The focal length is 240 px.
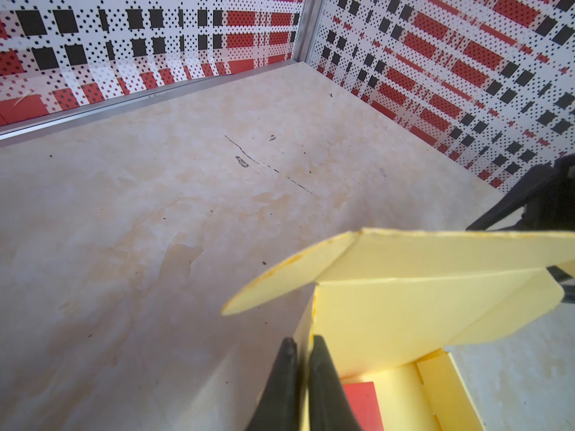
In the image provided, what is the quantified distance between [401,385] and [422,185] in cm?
31.0

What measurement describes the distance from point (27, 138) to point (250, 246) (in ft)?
0.82

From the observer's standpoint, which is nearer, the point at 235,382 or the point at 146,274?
the point at 235,382

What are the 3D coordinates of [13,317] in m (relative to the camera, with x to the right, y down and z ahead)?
(-0.185, 0.065, 0.178)

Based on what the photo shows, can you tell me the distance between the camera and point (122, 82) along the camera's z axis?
365mm

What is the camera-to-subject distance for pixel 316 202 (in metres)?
0.32

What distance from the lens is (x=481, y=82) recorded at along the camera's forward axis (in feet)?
1.53

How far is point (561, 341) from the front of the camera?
0.955ft

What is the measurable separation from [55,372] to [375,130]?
52.4 centimetres

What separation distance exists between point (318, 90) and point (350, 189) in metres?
0.27

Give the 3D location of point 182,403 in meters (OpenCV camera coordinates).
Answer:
(-0.071, 0.120, 0.172)

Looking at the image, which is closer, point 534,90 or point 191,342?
point 191,342

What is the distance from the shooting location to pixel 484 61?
0.45 m

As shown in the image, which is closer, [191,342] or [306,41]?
[191,342]

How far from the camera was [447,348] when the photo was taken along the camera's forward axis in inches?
9.61

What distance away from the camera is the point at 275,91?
462 mm

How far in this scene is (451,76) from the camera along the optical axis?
0.49m
